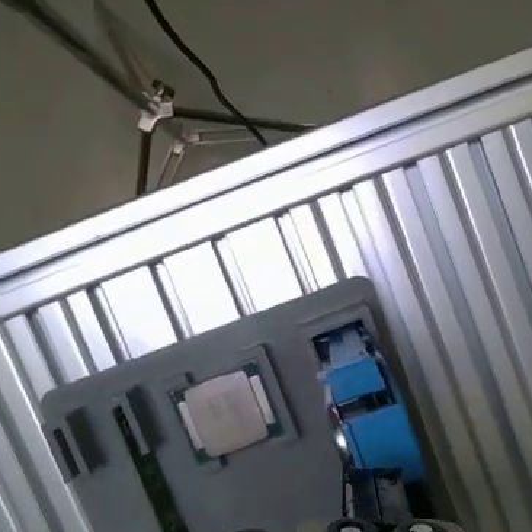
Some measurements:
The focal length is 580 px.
Prompt: What's the chip near (228, 409)'s width? In centimetres, please.
Response: Around 4.8 cm across.

